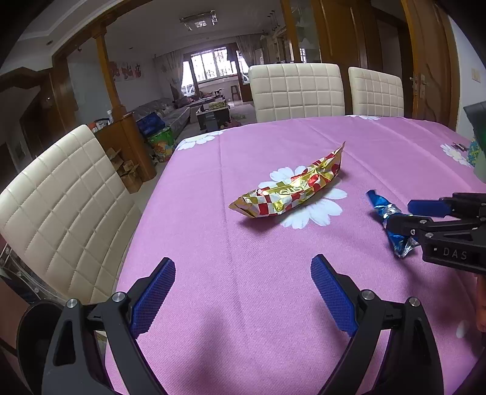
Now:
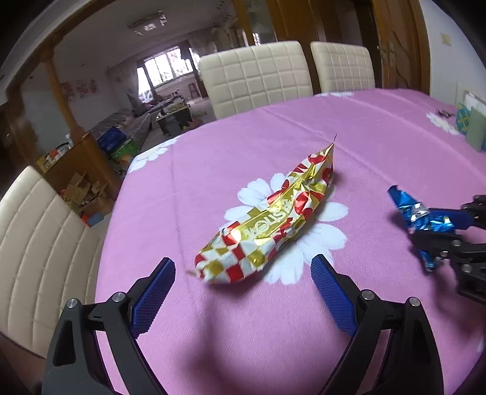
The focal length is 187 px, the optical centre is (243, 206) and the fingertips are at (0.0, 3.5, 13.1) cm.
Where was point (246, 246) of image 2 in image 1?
[273, 197]
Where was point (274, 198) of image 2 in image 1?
[295, 178]
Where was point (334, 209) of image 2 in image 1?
[337, 193]
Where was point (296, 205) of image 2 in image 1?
[309, 182]
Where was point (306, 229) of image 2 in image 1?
[314, 200]
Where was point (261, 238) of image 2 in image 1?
[284, 195]
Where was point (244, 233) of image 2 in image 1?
[272, 193]
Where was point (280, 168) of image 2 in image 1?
[304, 163]
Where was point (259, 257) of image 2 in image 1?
[280, 206]
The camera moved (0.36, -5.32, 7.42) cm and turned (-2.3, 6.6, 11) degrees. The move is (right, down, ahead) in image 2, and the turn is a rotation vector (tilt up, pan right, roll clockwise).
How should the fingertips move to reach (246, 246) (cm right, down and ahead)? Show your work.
Same point in image 1: (273, 197)
Lens distortion: small
Without the rotation = (273, 197) rotated by (2.3, -6.6, -11) degrees = (248, 186)
Parallax in y = 186 - 246 = -60 px
Pixels from centre = 186 - 206 = -20 px
Depth = (focal length × move down - pixels from centre × move ahead) / parallax = (187 × (-5.32) - (-20) × 7.42) / (-60) = (-994.84 - (-148.4)) / (-60) = -846.44 / (-60) = 14.1 cm
Right of the camera = (x - centre x) × depth / focal length = (246 - 243) × 14.1 / 187 = 0.2 cm
Down from the camera = (y - centre y) × depth / focal length = (246 - 206) × 14.1 / 187 = 3.0 cm
Offset = (right, down, depth) - fingertips = (0.2, 3.0, 14.1) - (0.0, 3.5, 13.1) = (0.2, -0.5, 1.0) cm
Between the fingers? maybe
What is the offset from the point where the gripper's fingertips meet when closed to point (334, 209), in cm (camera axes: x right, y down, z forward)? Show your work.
Same point in image 1: (337, 193)
Lens distortion: too large to triangulate
Depth by eye ≈ 17.3 cm
Right of the camera ≈ 9.2 cm
Down from the camera ≈ 0.3 cm
Offset = (right, down, depth) - fingertips = (9.2, 0.3, 17.3) - (0.0, 3.5, 13.1) = (9.2, -3.2, 4.2) cm
Between the fingers? no
